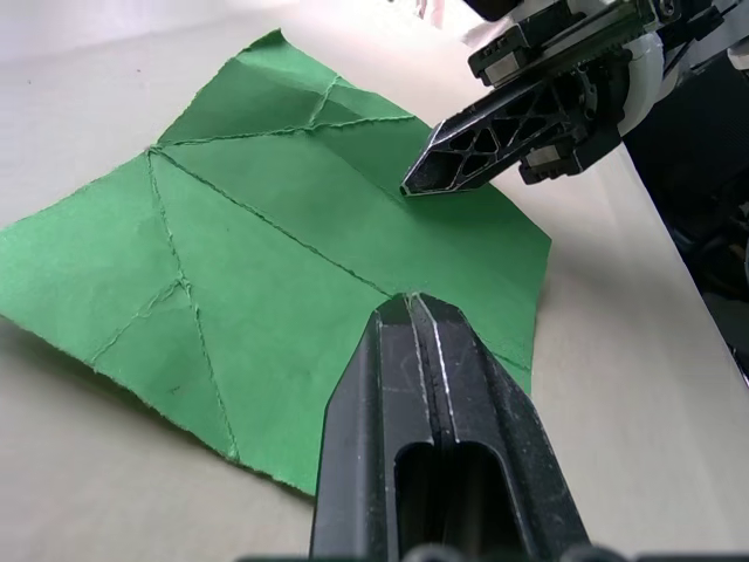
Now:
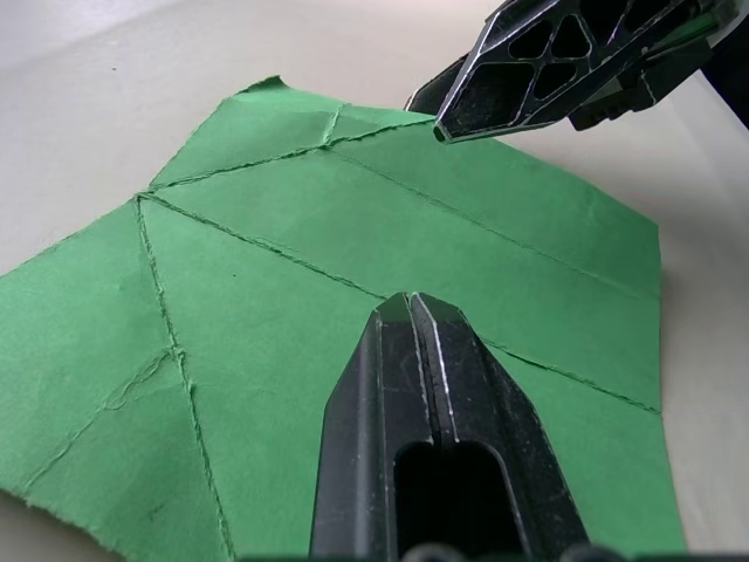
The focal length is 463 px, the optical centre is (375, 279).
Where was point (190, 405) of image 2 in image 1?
moved
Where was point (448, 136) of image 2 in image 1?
moved
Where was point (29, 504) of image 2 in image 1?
moved
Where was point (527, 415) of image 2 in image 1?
on the gripper
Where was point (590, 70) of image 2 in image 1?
moved
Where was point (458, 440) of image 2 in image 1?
on the gripper
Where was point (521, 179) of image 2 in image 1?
hidden
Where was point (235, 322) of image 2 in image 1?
moved
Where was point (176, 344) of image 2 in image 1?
moved
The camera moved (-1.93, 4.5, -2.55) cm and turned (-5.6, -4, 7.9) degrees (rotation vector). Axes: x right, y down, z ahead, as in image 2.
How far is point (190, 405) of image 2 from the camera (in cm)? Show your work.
Same point in image 1: it moved, so can't triangulate
Depth ≈ 8.7 cm
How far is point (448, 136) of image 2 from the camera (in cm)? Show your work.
Same point in image 1: it moved, so can't triangulate
Depth ≈ 12.5 cm
